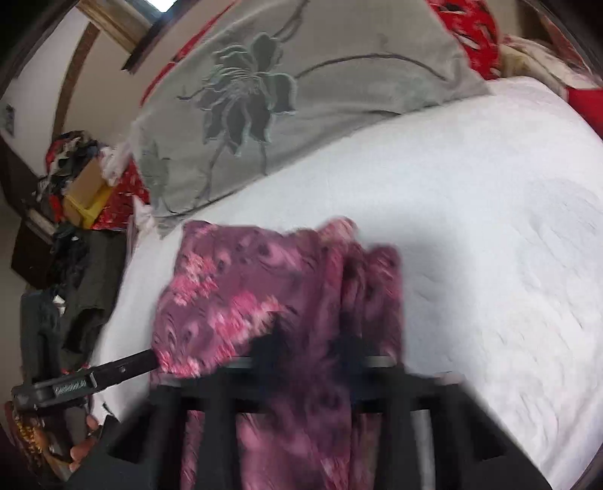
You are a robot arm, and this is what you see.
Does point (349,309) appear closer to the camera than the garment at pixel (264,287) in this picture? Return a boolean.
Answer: true
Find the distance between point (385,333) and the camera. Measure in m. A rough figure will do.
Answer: 0.12 m
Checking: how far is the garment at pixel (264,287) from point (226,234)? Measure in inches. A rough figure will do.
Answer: 3 in
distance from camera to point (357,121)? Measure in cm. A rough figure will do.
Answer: 23 cm
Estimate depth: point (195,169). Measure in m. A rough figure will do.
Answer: 0.32 m
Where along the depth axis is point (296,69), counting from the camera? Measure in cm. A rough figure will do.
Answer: 21 cm
